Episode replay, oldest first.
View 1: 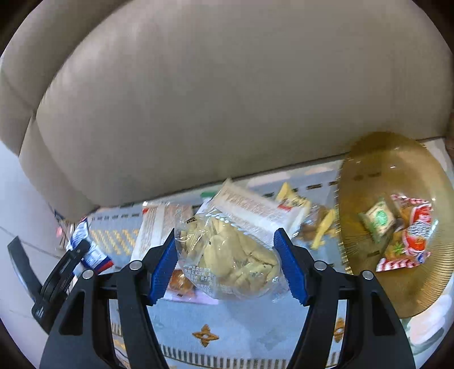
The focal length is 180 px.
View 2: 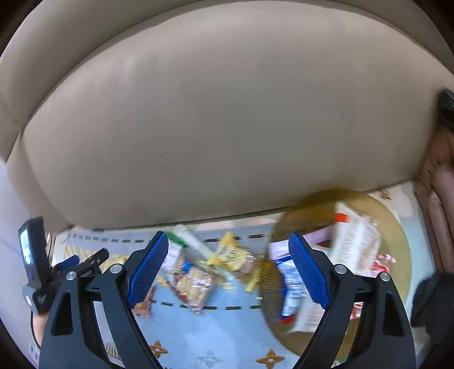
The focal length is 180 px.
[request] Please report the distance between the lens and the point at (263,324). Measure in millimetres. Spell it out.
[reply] Two hundred twenty millimetres
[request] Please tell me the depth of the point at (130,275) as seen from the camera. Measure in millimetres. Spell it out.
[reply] Sixty-three millimetres
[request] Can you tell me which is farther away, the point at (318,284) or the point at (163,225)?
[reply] The point at (163,225)
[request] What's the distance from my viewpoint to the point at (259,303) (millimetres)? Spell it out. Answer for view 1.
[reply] One hundred eighty-nine millimetres
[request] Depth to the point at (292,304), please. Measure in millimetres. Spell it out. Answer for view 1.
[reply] One hundred seventy-six millimetres
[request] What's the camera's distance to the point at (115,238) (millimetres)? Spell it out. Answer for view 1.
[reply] Two hundred ninety-two millimetres
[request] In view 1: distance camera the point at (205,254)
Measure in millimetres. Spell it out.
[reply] One hundred five millimetres
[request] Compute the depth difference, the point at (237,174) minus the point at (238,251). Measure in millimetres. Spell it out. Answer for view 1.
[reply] Two hundred two millimetres
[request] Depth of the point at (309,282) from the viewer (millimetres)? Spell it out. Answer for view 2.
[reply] Seventy-four millimetres
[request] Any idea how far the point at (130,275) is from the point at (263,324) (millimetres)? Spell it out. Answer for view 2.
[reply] Two hundred sixty-two millimetres
